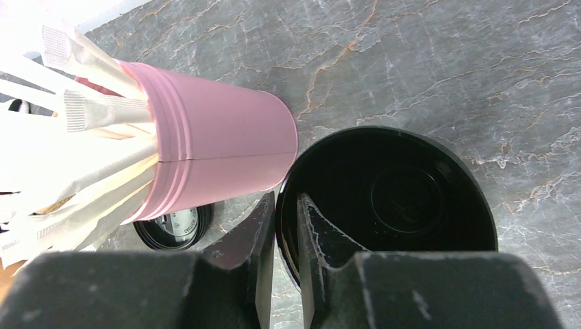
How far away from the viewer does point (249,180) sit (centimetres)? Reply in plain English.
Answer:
Seen from the camera, point (249,180) lies at a depth of 24.3 cm.
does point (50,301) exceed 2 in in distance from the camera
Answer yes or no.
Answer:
No.
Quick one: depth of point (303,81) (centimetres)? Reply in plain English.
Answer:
From the lens, point (303,81) is about 28.3 cm away.
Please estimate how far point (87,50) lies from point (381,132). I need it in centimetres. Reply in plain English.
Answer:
A string stretched from point (87,50) to point (381,132) would measure 14.1 cm.
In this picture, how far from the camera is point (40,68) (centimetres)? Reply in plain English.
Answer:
The z-distance from the camera to point (40,68) is 17.3 cm.
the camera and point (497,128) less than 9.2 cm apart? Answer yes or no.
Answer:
No.
